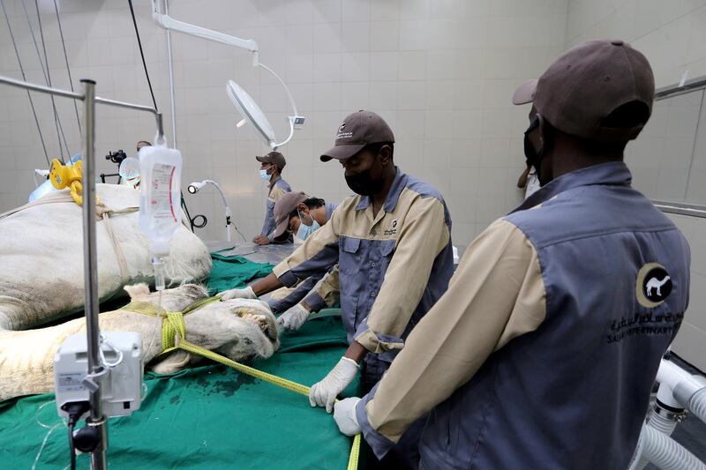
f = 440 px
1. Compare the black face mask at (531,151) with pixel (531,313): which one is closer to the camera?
pixel (531,313)
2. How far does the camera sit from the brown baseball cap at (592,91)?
0.711 m
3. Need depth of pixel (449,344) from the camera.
0.816 m
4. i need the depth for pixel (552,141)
0.820 m
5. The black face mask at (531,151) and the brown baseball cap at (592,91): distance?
0.204 m
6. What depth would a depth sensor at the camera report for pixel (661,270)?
0.767 m
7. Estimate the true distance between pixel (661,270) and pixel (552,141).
0.297 m
